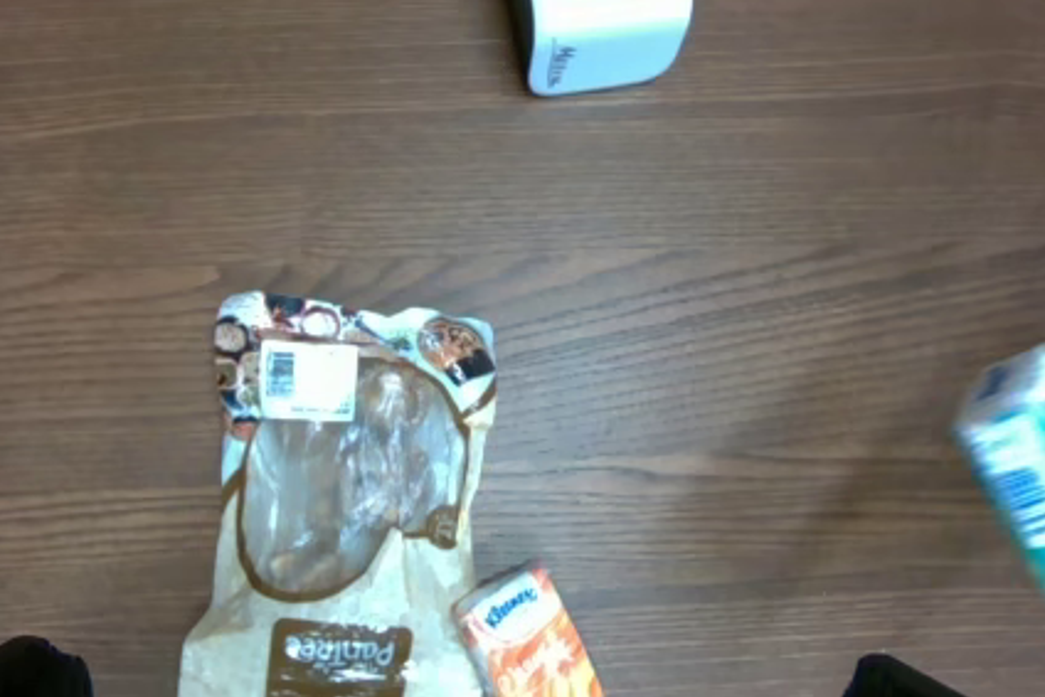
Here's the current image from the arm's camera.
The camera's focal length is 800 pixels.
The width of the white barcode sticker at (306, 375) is 4.9 cm.
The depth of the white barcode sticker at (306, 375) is 41.0 cm.
